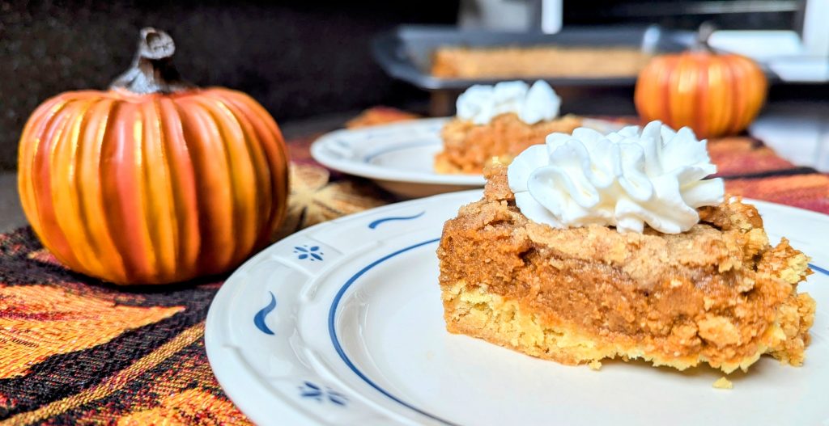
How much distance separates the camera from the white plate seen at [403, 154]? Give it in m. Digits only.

0.457

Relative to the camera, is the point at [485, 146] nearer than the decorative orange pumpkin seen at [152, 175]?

No

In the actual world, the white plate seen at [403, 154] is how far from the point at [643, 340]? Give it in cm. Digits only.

22.6

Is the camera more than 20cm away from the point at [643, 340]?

Yes

